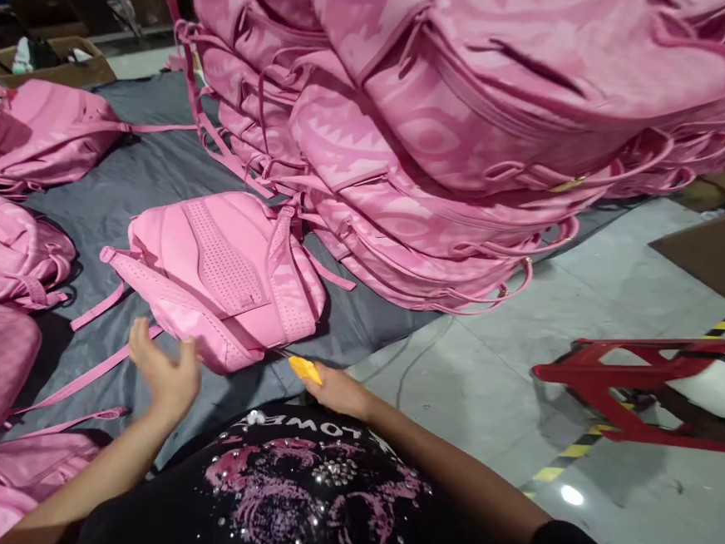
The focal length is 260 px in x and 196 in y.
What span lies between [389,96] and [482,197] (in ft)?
0.712

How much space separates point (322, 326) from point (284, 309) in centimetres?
19.3

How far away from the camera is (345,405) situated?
0.384m

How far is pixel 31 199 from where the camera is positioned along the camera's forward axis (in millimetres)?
544

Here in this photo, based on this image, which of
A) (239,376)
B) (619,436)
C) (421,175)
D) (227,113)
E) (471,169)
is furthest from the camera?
(619,436)

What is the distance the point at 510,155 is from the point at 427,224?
12.7 cm

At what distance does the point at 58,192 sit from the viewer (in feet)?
1.913

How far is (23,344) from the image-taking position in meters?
0.351

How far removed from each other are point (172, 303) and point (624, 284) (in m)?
2.786

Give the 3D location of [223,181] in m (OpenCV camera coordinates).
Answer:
(-0.443, -0.389, 0.750)

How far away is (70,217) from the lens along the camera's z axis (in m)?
0.563

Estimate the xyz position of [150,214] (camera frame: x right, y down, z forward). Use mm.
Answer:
(-459, -169, 466)

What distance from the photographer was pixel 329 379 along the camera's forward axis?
1.389ft

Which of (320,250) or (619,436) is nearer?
(320,250)

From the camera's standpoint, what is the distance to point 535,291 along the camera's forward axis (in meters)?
2.018

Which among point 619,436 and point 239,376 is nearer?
point 239,376

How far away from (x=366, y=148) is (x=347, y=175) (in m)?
0.052

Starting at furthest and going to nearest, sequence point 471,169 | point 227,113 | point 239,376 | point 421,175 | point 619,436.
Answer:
point 619,436, point 227,113, point 239,376, point 421,175, point 471,169

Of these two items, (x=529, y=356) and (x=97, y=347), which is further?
(x=529, y=356)

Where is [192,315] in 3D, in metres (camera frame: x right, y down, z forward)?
(-0.268, 0.094, 0.362)

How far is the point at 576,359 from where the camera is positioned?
5.577 ft

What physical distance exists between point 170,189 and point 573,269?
250.1cm

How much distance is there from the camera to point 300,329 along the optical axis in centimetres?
45.0
